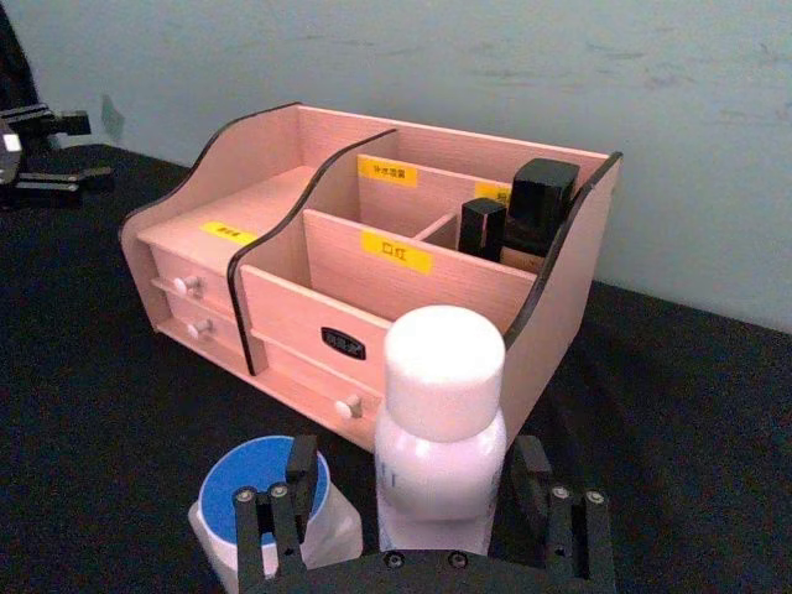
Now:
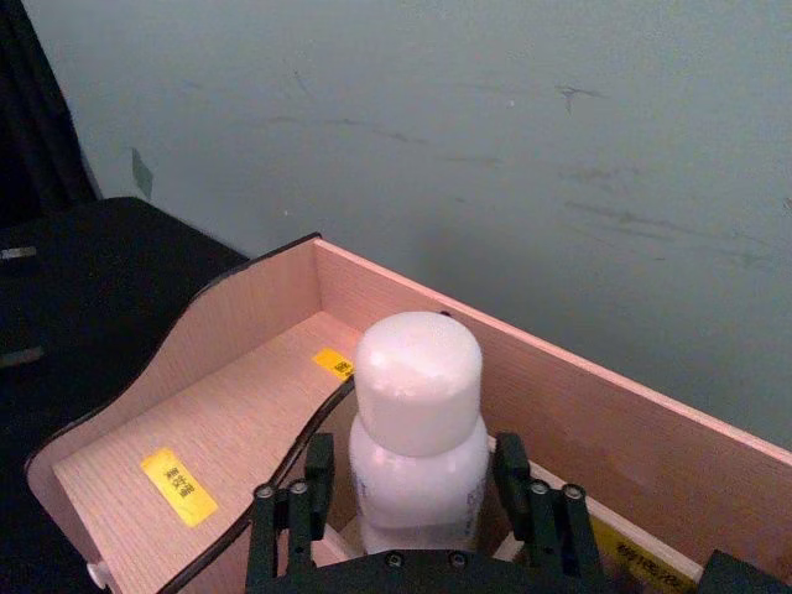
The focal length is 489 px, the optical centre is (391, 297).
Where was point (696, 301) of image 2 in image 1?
[550, 124]
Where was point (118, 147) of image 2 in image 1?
[85, 97]
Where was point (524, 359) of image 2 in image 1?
[445, 145]
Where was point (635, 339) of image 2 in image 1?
hidden
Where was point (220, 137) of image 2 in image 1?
[197, 69]
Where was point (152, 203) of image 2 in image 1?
[121, 146]
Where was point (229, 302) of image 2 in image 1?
[244, 139]
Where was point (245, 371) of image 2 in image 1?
[256, 191]
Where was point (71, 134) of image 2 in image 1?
[30, 90]
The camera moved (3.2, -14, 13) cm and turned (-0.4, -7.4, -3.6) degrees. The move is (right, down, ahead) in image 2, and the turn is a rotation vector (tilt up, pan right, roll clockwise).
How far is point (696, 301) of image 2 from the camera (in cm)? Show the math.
Same point in image 1: (550, 124)
Lens distortion: small
With the camera's turn undone = (550, 124) rotated by (0.4, 7.4, 3.6) degrees = (635, 124)
Disparity in y = 124 − 301 = -177 px
Pixels from centre = 124 − 297 = -173 px
Depth = (focal length × move down − pixels from centre × move ahead) ÷ disparity = (489 × (-14) − (-173) × 13) ÷ (-177) = (-6846 − (-2249)) ÷ (-177) = -4597 ÷ (-177) = 26.0 cm
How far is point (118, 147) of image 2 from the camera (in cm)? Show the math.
Same point in image 1: (85, 97)
Lens distortion: small
With the camera's turn undone = (85, 97) rotated by (0.4, 7.4, 3.6) degrees = (178, 91)
Disparity in x = 178 − 118 = 60 px
Pixels from centre = 178 − 391 = -213 px
Depth = (focal length × move right − pixels from centre × move ahead) ÷ disparity = (489 × 3.2 − (-213) × 13) ÷ 60 = (1564.8 − (-2769)) ÷ 60 = 4333.8 ÷ 60 = 72.2 cm
